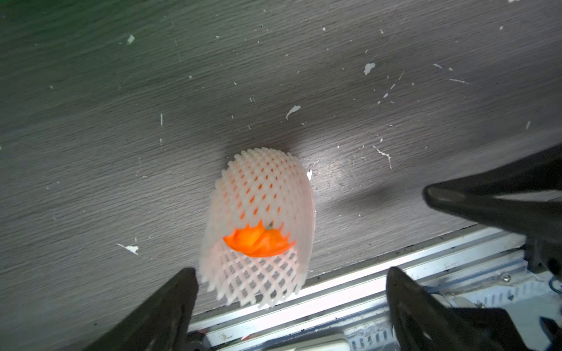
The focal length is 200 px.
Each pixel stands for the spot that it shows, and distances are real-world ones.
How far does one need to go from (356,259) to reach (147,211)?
22.4cm

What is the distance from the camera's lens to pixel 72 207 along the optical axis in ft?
0.583

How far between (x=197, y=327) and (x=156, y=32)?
282 millimetres

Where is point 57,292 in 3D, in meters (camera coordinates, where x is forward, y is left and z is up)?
(0.200, 0.233, -0.118)

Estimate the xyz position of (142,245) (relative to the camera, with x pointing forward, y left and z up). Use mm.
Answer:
(195, 143, -71)

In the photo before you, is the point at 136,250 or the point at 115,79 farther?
the point at 136,250

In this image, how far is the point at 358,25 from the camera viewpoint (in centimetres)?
16.1

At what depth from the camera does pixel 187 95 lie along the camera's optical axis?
0.532 ft

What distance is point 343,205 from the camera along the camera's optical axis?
20.5cm

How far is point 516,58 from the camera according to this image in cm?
18.1

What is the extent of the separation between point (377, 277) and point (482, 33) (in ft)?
0.822

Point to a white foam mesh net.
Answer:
(265, 188)

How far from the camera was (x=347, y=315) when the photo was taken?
0.806 ft

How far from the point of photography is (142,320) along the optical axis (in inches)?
2.50

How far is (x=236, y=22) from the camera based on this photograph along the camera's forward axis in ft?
0.498

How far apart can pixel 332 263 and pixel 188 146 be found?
0.624ft

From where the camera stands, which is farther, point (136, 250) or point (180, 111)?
point (136, 250)

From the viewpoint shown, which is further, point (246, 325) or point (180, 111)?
point (246, 325)
